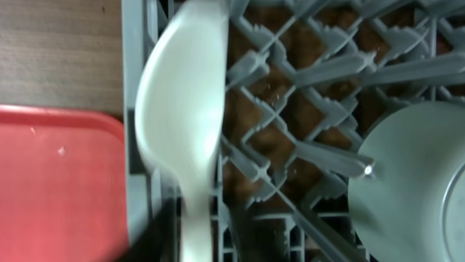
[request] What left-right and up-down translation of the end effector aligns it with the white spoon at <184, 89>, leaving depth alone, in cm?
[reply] left: 0.8 / up: 3.3
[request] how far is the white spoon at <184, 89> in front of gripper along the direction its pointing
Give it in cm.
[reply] 3.6
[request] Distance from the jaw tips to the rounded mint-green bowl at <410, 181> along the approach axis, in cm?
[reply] 4.0
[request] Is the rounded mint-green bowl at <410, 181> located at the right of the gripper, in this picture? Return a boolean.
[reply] true
